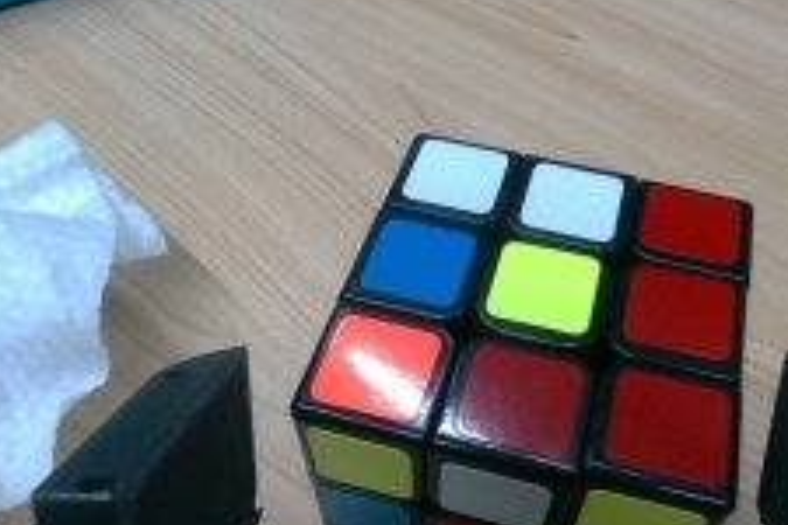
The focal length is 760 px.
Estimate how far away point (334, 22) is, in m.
0.242
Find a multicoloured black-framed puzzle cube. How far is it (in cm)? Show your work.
Location: (513, 411)
Endpoints: (334, 312), (737, 443)
Apparent size = √((737 − 334)² + (443 − 312)²) = 424 px
Physical size ≈ 5.2 cm
Depth = focal length × physical size / apparent size = 760 × 5.2 / 424 = 9.3 cm
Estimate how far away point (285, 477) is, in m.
0.152
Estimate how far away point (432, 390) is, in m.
0.098
